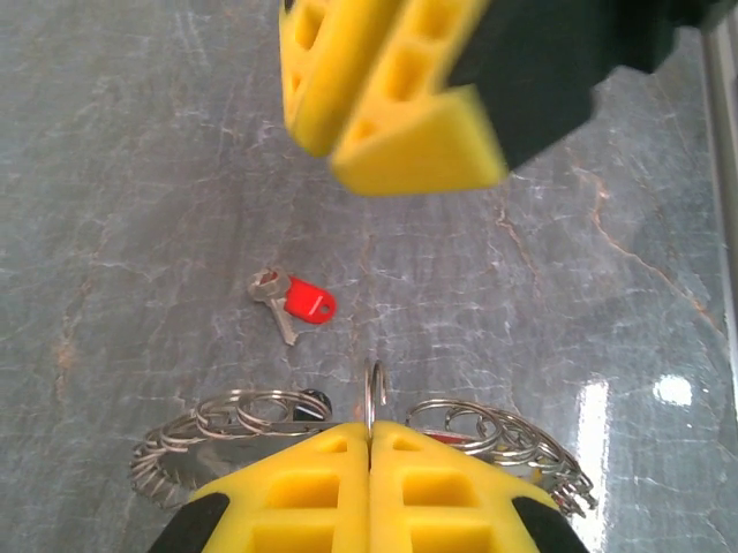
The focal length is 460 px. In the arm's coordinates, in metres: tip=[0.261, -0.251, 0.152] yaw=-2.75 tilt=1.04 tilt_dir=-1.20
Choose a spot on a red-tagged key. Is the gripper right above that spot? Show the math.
Red-tagged key: at (311, 304)
Where the gripper would land: (362, 518)
Error right in the image: about -0.031 m
Error up in the image: about 0.111 m
Image right, in the arm's axes = (cos(yaw), sin(yaw)) = (cos(-2.75), sin(-2.75)) = (-0.924, -0.382)
Image up, in the arm's axes = (-sin(yaw), cos(yaw)) = (0.382, -0.924)
Move = error right * image right + error up * image up = -0.031 * (-0.924, -0.382) + 0.111 * (0.382, -0.924) = (0.071, -0.091) m
New position = tip + move = (0.261, -0.251) + (0.071, -0.091) = (0.332, -0.342) m
Length of the move = sqrt(0.071^2 + (-0.091)^2) = 0.115 m
Lined up (within 0.02 m)? 0.115 >= 0.02, so no
